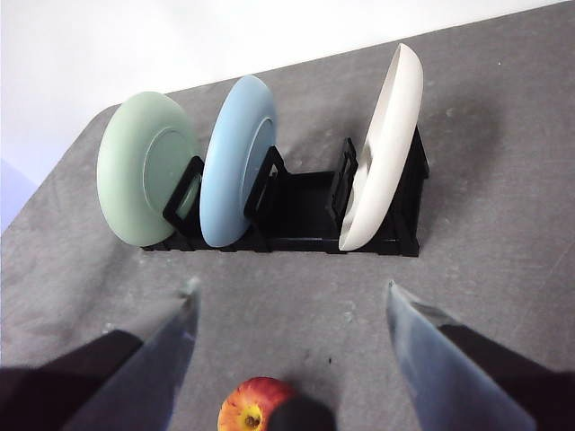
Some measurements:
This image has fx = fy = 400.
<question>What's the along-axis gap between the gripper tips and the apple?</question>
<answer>13.2 centimetres ahead.</answer>
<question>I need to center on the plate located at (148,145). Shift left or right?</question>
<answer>Left, that's it.</answer>
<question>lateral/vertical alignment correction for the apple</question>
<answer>3.8 centimetres left and 19.3 centimetres down, then it's aligned.</answer>
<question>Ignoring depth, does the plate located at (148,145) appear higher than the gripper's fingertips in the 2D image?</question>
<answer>Yes.</answer>
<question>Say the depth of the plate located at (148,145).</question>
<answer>The camera is 49.3 centimetres from the plate located at (148,145).</answer>
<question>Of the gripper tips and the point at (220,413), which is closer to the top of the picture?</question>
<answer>The gripper tips are closer to the top edge than the point at (220,413).</answer>
